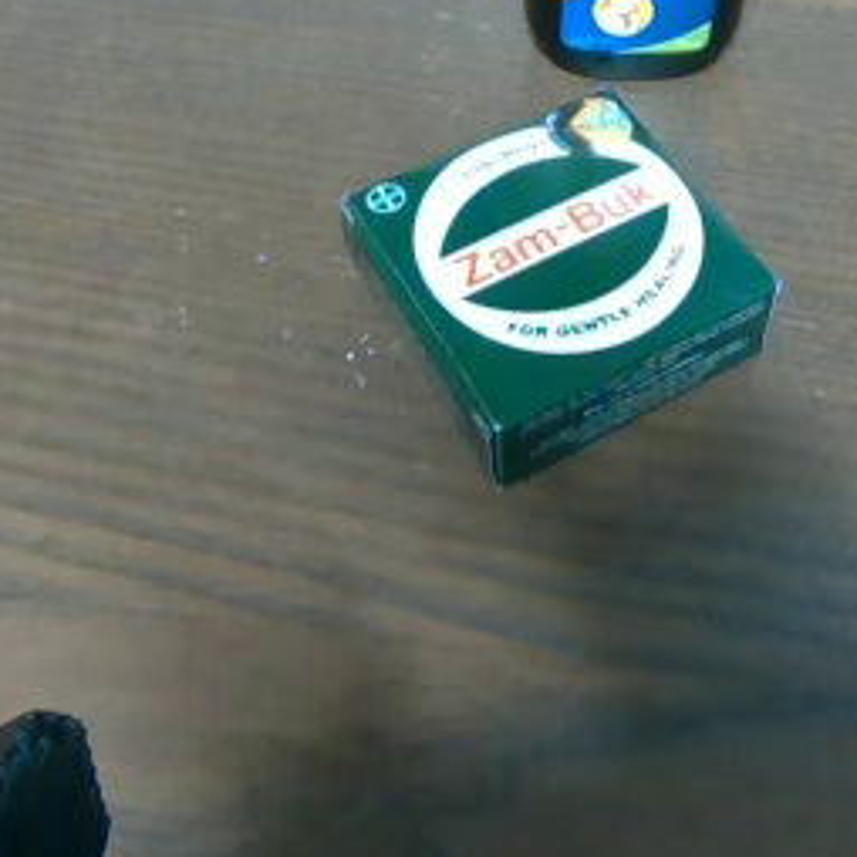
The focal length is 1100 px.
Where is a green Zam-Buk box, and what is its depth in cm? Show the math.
Pixel: (578, 288)
Edges: (496, 135), (645, 410)
Size in the image = √((645 − 496)² + (410 − 135)²) = 313 px
Actual size ≈ 6.5 cm
Depth = focal length × actual size ÷ size in the image = 1100 × 6.5 ÷ 313 = 22.8 cm
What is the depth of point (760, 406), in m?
0.23
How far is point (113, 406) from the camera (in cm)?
22.1
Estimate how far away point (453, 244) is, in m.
0.21
